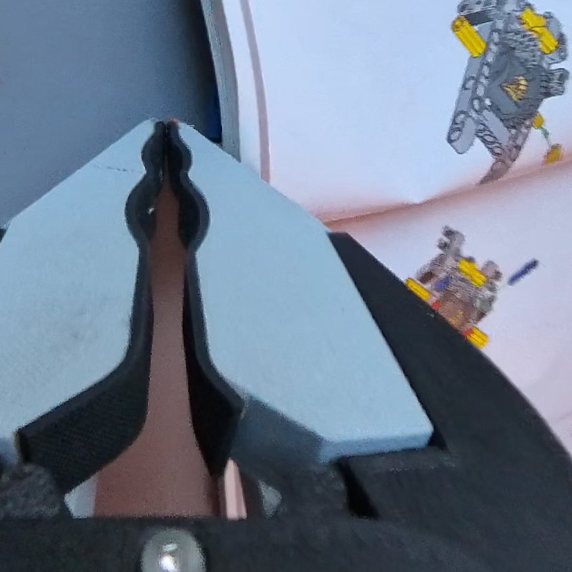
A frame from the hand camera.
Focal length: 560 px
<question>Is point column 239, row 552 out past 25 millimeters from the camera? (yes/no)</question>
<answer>yes</answer>
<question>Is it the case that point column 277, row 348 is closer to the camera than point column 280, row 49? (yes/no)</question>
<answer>yes</answer>
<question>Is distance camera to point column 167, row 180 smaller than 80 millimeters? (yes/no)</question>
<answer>no</answer>
